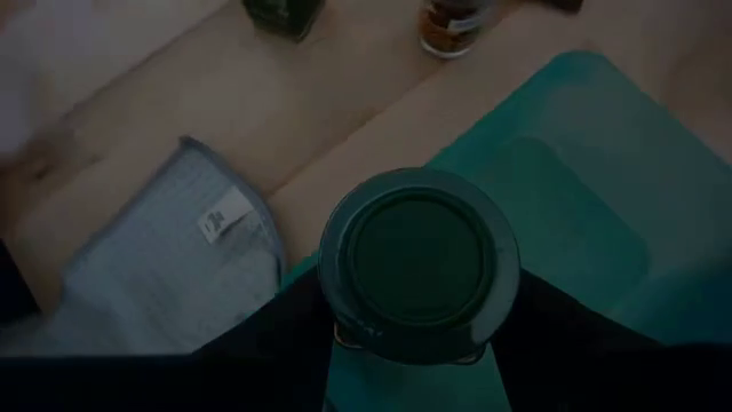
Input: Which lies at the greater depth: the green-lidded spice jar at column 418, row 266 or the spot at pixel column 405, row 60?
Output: spot at pixel column 405, row 60
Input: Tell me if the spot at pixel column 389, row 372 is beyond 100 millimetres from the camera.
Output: Yep.
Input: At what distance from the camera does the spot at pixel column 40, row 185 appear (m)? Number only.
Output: 0.237
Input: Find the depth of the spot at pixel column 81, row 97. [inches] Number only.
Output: 9.9
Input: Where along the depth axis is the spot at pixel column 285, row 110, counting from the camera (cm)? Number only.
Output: 24.2
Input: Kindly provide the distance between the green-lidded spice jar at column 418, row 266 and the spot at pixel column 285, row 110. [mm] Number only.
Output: 195
